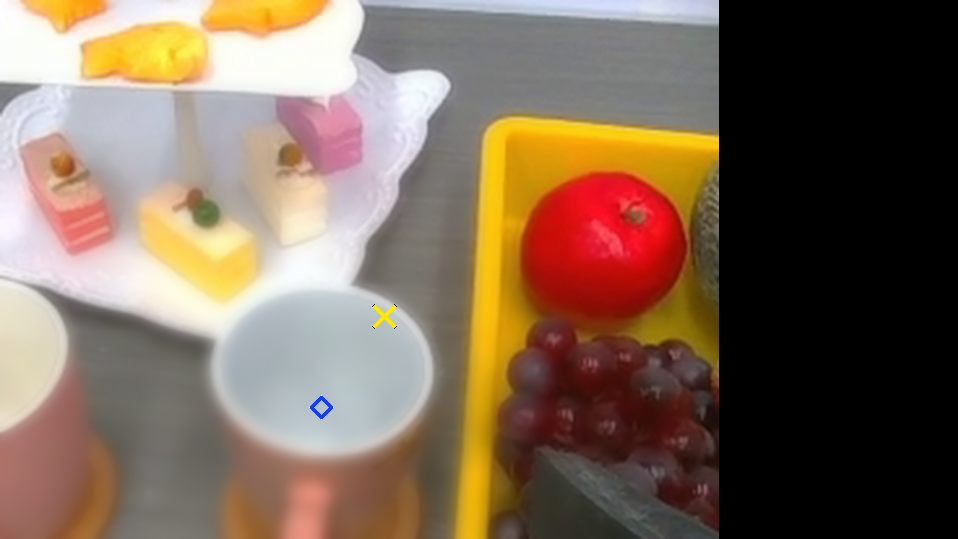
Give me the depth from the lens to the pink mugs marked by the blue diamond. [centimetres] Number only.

44.0

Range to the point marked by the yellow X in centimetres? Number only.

39.9

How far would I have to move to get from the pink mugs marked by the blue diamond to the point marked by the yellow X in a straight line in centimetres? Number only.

6.4

